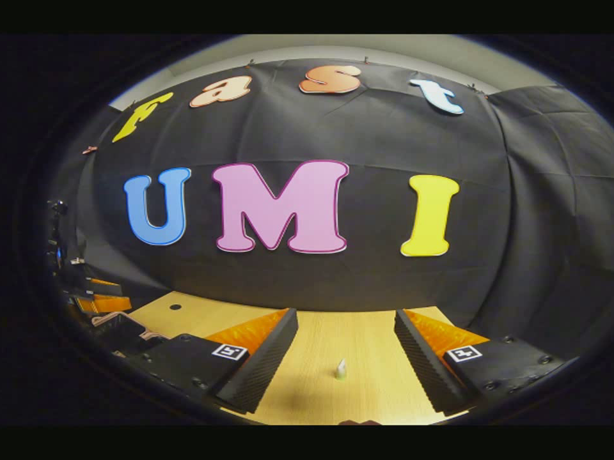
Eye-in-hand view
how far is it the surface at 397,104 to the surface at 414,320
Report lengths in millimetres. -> ~658 mm
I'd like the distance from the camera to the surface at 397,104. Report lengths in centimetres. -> ~47 cm
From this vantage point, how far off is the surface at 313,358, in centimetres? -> ~45 cm
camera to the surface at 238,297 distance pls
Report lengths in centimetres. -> ~66 cm
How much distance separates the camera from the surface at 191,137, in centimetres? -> ~51 cm
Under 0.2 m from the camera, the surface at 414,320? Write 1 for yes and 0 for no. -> 1
